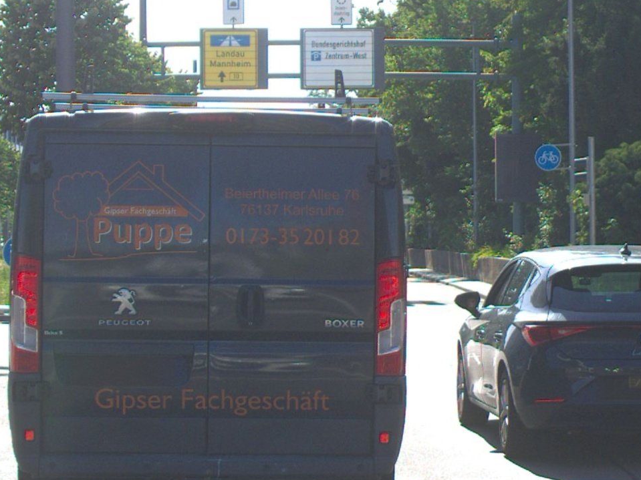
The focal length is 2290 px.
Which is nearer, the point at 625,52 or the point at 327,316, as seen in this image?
the point at 327,316

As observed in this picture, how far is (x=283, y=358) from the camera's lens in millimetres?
11292

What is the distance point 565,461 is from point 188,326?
16.4ft

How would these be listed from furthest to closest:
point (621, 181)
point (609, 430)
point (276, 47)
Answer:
point (276, 47), point (621, 181), point (609, 430)

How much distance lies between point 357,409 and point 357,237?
0.85m

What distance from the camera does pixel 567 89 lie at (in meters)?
56.8

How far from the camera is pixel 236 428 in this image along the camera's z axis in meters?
11.3

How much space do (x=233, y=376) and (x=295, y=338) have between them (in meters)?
0.36

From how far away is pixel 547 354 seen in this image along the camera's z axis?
1494 cm

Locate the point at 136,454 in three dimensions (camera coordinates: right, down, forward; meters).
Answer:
(-0.91, 1.06, 11.30)

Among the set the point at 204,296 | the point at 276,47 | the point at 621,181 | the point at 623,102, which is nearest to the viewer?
the point at 204,296

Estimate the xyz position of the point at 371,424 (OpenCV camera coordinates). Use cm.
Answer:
(25, 91, 1131)

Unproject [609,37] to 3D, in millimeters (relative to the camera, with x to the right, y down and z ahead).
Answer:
(6990, -4876, 55378)

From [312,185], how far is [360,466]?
141cm

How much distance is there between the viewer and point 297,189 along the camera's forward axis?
445 inches

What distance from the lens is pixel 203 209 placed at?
37.0 feet

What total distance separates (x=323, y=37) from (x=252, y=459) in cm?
5249

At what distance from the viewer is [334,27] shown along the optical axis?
6368cm

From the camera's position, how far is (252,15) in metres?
63.9

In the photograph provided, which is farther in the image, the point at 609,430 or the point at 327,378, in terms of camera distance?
the point at 609,430

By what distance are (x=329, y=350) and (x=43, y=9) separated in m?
37.6

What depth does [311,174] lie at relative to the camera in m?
11.4

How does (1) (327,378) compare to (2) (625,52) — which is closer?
(1) (327,378)
